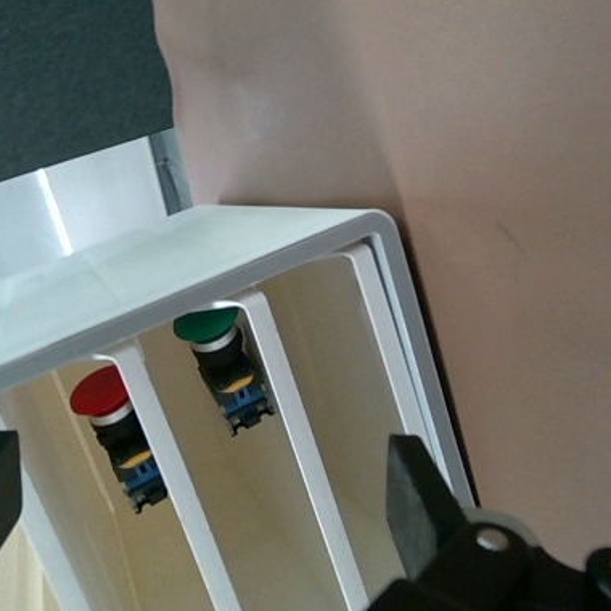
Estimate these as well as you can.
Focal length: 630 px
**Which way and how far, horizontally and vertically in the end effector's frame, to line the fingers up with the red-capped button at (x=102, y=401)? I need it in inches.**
left 2.6 in / down 1.7 in

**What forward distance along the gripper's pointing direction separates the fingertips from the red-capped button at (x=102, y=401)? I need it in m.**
0.166 m

